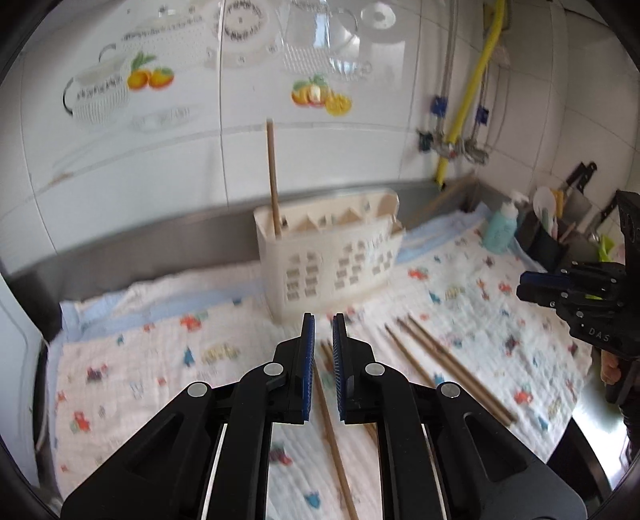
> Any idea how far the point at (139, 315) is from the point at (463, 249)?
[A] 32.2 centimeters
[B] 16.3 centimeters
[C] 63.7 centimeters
C
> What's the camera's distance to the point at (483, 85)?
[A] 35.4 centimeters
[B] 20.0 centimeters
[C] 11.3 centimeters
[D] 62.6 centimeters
A
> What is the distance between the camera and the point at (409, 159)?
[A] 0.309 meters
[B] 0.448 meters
B
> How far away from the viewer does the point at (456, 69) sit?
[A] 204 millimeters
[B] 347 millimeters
B
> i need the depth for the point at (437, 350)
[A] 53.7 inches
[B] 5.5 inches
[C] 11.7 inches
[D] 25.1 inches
C
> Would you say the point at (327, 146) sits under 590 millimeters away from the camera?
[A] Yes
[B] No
A
